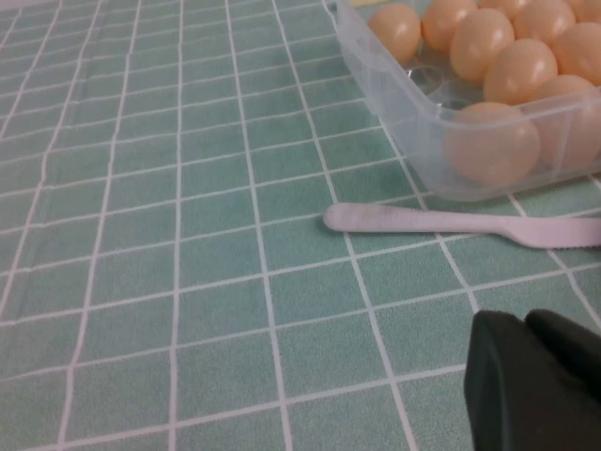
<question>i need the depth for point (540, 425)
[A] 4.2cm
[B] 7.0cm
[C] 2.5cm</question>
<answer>[B]</answer>
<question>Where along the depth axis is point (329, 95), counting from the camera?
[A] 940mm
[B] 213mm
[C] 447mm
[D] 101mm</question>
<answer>[C]</answer>
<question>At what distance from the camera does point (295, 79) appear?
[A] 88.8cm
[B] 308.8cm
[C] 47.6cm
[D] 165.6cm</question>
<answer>[C]</answer>
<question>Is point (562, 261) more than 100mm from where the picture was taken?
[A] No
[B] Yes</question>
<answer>[B]</answer>
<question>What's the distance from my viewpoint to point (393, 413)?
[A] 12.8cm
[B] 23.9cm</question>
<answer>[B]</answer>
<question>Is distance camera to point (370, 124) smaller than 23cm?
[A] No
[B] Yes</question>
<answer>[A]</answer>
